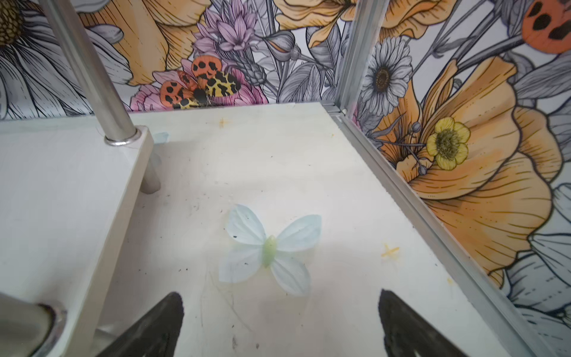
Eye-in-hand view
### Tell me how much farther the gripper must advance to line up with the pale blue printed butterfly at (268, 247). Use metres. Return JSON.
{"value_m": 0.095}

